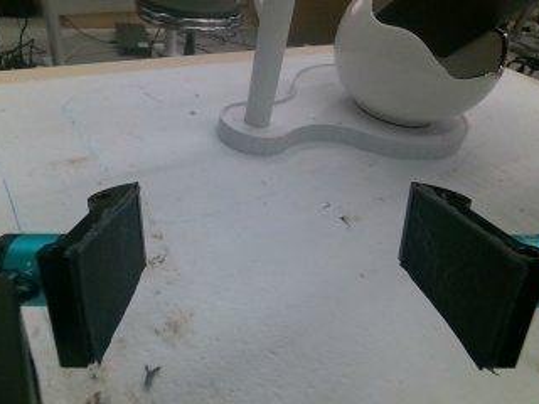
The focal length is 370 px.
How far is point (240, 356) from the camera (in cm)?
15.5
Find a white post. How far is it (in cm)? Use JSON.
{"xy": [266, 86], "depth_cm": 26.3}
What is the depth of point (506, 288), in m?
0.068
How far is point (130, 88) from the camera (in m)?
0.328
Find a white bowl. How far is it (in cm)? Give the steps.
Location: (400, 85)
Edges: (336, 50), (491, 89)
Apparent span = √((491 − 336)² + (89 − 50)²) = 160 px
Real span ≈ 12.2 cm
Distance from the camera = focal length × real span / apparent span = 370 × 12.2 / 160 = 28.2 cm
